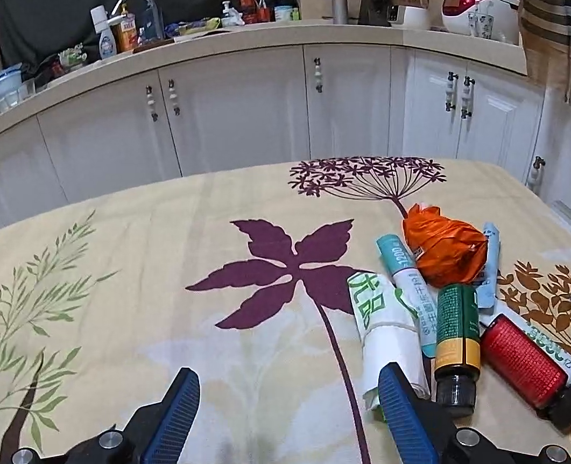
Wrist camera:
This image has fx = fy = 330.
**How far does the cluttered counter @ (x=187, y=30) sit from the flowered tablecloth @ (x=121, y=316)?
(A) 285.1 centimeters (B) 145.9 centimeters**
(B) 145.9 centimeters

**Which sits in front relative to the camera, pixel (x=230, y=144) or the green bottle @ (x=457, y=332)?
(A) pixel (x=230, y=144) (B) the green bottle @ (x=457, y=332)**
(B) the green bottle @ (x=457, y=332)

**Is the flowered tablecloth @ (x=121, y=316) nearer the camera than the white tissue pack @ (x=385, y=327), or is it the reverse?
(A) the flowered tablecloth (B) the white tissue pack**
(B) the white tissue pack

